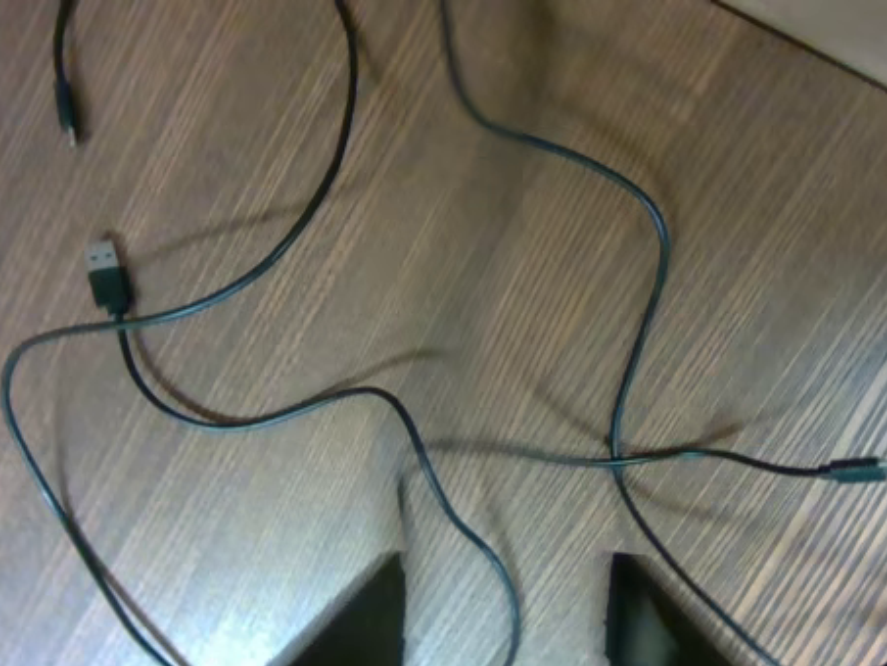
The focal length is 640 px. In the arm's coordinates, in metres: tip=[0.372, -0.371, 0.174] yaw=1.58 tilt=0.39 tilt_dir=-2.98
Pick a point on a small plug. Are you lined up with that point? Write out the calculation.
Small plug: at (106, 273)
Where the gripper would land: (545, 413)
Error right in the image ~ -0.199 m
Error up in the image ~ 0.062 m
Image right, in the arm's axes = (cos(yaw), sin(yaw)) = (cos(1.58), sin(1.58)) = (-0.009, 1.000)
Image up, in the arm's axes = (-sin(yaw), cos(yaw)) = (-1.000, -0.009)
Move = error right * image right + error up * image up = -0.199 * (-0.009, 1.000) + 0.062 * (-1.000, -0.009) = (-0.060, -0.200) m
Goal = tip + move = (0.372, -0.371) + (-0.060, -0.200) = (0.312, -0.571) m
Length of the move = sqrt((-0.060)**2 + (-0.200)**2) = 0.209 m
Lined up (within 0.02 m)? 0.209 >= 0.02, so no
